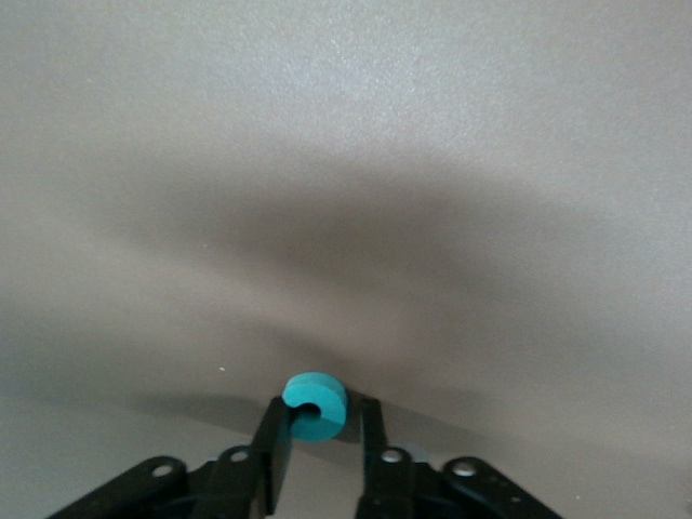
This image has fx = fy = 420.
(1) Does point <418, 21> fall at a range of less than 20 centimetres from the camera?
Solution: Yes
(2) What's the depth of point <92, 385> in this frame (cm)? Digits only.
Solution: 15.5
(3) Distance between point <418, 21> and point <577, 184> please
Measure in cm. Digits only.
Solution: 6.9
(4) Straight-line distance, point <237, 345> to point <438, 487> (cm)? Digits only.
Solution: 8.0
